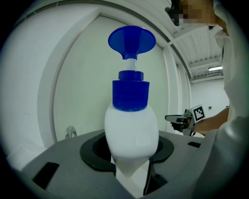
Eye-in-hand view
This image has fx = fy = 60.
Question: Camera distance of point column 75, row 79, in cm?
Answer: 33.7 cm.

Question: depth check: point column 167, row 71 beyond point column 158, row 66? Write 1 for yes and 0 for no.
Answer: 1

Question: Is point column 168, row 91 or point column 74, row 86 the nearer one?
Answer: Point column 74, row 86.

